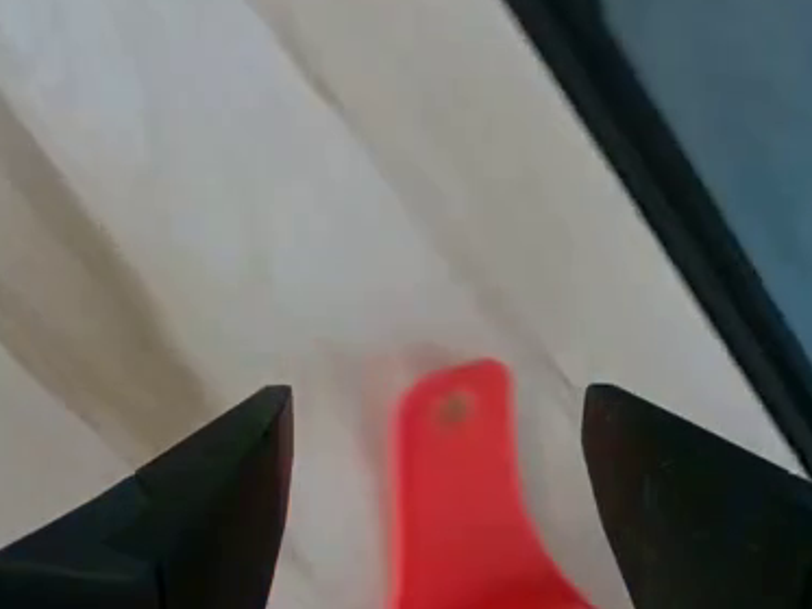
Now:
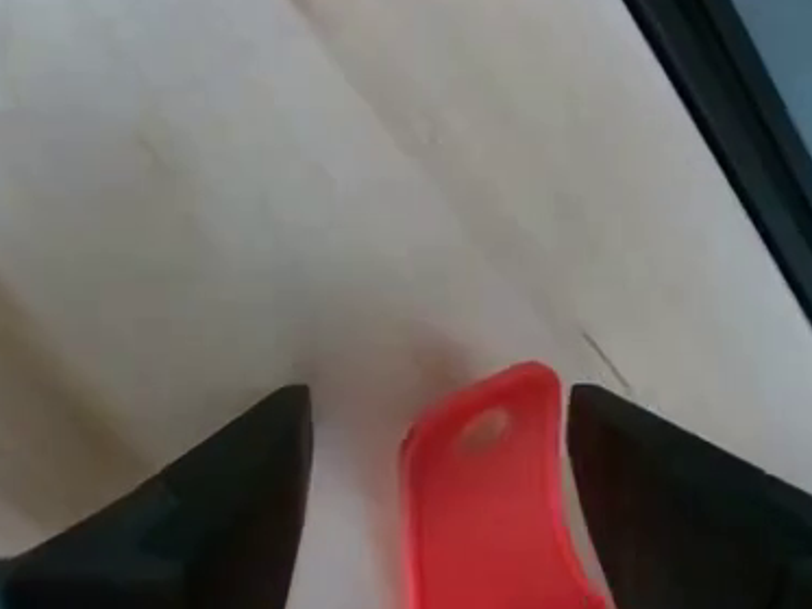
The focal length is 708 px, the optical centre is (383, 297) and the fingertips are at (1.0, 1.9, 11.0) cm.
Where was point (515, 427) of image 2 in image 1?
[478, 408]
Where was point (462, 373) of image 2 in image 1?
[435, 364]
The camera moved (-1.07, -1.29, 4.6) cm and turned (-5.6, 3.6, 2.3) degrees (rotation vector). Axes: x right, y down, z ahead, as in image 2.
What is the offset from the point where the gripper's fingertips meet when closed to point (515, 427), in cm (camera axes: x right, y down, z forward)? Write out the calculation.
Same point in image 1: (478, 408)
Lens distortion: small
With the camera's turn undone = (478, 408) rotated by (5.6, -3.6, -2.3) degrees = (435, 335)
Parallax in y = 335 - 427 = -92 px
Pixels from centre = 335 - 297 = 38 px
Depth = (focal length × move down - pixels from centre × move ahead) / parallax = (708 × (-1.29) - 38 × 4.6) / (-92) = (-913.32 - 174.8) / (-92) = -1088.12 / (-92) = 11.8 cm
Right of the camera = (x - centre x) × depth / focal length = (515 - 383) × 11.8 / 708 = 2.2 cm
Down from the camera = (y - centre y) × depth / focal length = (427 - 297) × 11.8 / 708 = 2.2 cm
Offset = (right, down, depth) - fingertips = (2.2, 2.2, 11.8) - (1.0, 1.9, 11.0) = (1.2, 0.3, 0.8) cm
Would closing now pinch that exact spot? maybe
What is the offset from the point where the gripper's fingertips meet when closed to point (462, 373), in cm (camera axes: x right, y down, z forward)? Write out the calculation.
Same point in image 1: (435, 364)
Lens distortion: small
With the camera's turn undone = (435, 364) rotated by (5.6, -3.6, -2.3) degrees = (392, 293)
Parallax in y = 293 - 373 = -80 px
Pixels from centre = 293 - 297 = -4 px
Depth = (focal length × move down - pixels from centre × move ahead) / parallax = (708 × (-1.29) - (-4) × 4.6) / (-80) = (-913.32 - (-18.4)) / (-80) = -894.92 / (-80) = 11.2 cm
Right of the camera = (x - centre x) × depth / focal length = (462 - 383) × 11.2 / 708 = 1.2 cm
Down from the camera = (y - centre y) × depth / focal length = (373 - 297) × 11.2 / 708 = 1.2 cm
Offset = (right, down, depth) - fingertips = (1.2, 1.2, 11.2) - (1.0, 1.9, 11.0) = (0.2, -0.7, 0.2) cm
Would closing now pinch that exact spot? yes
